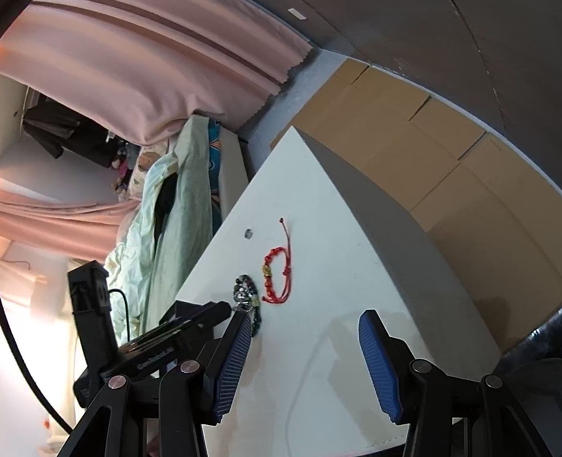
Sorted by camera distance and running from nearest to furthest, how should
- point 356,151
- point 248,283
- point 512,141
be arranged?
point 248,283, point 512,141, point 356,151

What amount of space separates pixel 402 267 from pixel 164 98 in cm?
171.0

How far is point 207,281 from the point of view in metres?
0.41

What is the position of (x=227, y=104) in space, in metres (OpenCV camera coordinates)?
(-0.361, -0.818, 1.539)

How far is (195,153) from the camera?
1125 millimetres

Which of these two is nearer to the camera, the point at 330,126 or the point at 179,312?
the point at 179,312

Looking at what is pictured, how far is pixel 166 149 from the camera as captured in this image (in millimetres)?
1745

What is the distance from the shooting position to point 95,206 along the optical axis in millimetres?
1791

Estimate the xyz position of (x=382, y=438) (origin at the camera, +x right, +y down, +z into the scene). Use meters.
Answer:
(0.062, 0.132, 0.113)

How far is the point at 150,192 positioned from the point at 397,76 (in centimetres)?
106.9

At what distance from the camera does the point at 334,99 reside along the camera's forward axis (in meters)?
1.10

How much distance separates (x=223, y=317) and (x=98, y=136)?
247.3 centimetres

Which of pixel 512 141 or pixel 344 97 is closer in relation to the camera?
pixel 512 141

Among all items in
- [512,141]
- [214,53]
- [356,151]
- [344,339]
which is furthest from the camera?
[214,53]

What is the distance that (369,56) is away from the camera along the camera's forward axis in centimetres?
87.7

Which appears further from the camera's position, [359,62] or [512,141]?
[359,62]

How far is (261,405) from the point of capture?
0.714 feet

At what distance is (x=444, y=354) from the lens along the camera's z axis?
126mm

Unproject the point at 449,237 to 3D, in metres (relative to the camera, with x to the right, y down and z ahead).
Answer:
(0.395, 0.015, 0.515)

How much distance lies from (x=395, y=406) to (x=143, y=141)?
1820 millimetres

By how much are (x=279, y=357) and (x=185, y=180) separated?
859 mm

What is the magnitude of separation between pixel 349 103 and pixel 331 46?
51.4 centimetres

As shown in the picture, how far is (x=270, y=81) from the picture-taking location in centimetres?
146.7
